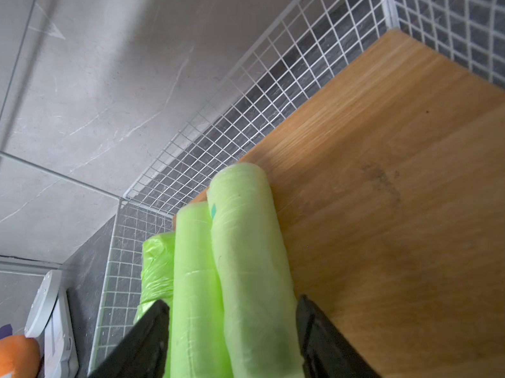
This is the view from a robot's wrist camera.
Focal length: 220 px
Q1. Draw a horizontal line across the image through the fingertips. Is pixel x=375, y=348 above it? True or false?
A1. False.

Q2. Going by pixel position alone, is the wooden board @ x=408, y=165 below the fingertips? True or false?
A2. False.

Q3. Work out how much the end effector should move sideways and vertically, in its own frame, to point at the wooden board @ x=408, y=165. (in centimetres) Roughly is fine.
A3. Right 10 centimetres, then up 4 centimetres.

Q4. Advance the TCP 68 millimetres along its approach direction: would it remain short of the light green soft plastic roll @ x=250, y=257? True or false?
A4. False.

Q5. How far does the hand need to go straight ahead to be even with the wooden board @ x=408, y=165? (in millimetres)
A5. 56 millimetres.

